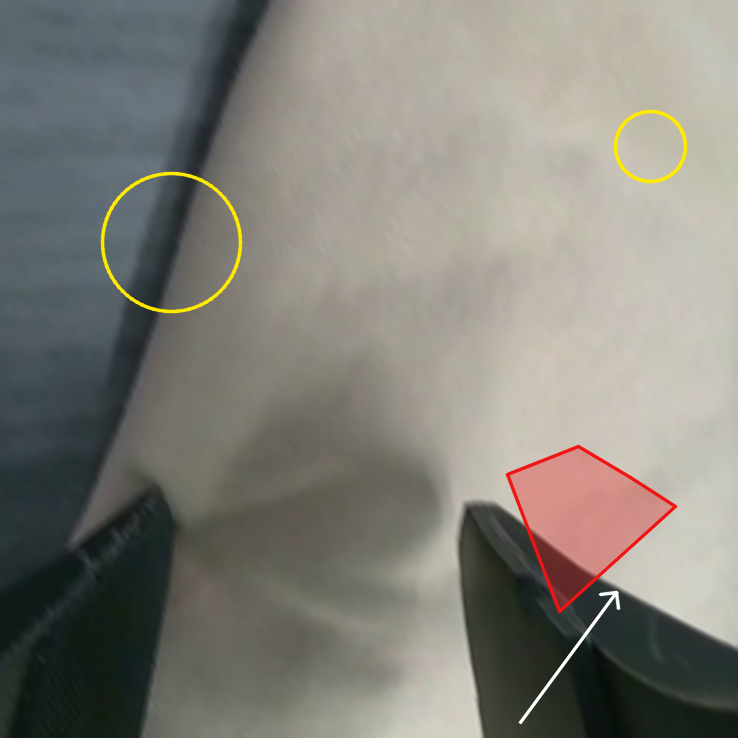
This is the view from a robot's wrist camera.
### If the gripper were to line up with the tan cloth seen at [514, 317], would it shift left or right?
right

